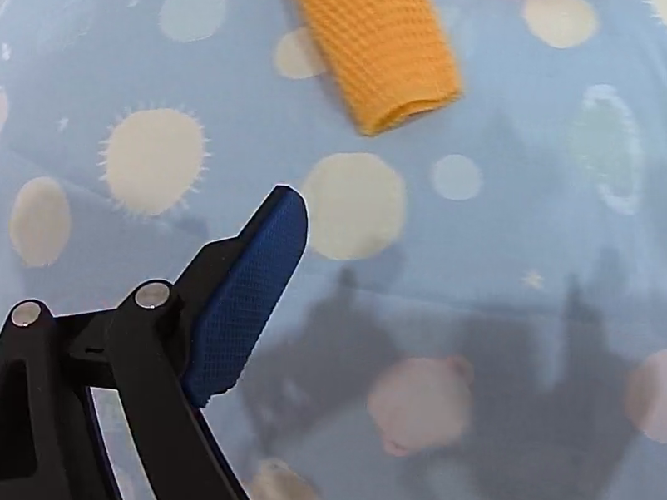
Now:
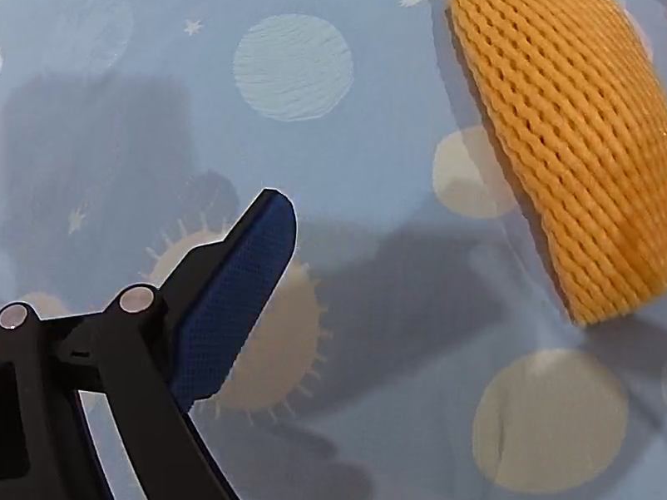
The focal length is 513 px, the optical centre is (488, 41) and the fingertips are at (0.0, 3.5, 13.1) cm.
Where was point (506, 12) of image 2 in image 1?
out of view
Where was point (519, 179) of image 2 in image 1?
[324, 52]
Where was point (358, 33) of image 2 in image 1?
out of view
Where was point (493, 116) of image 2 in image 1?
[308, 18]
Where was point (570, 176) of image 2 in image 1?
[346, 38]
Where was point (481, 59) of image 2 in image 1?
out of view
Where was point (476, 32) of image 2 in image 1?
out of view
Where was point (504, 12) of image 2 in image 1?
out of view
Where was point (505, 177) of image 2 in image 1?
[318, 53]
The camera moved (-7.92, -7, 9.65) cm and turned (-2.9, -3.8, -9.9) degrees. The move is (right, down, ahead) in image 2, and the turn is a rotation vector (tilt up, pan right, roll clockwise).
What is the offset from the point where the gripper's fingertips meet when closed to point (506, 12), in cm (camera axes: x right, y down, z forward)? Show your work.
Same point in image 1: out of view, so can't triangulate
Depth by eye ≈ 18.9 cm
Right of the camera = (x - centre x) * depth / focal length = (506 - 488) * 18.9 / 513 = 0.7 cm
Down from the camera = (y - centre y) * depth / focal length = (12 - 41) * 18.9 / 513 = -1.1 cm
From the fingertips = (right, down, depth) - fingertips = (0.7, -1.1, 18.9) - (0.0, 3.5, 13.1) = (0.7, -4.6, 5.8) cm
Between the fingers? no
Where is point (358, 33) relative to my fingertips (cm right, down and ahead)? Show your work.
Same point in image 1: out of view, so can't triangulate
Depth by eye ≈ 19.9 cm
Right of the camera ≈ -5.2 cm
Down from the camera ≈ -0.3 cm
From the fingertips = (right, down, depth) - fingertips = (-5.2, -0.3, 19.9) - (0.0, 3.5, 13.1) = (-5.2, -3.8, 6.8) cm
Between the fingers? no
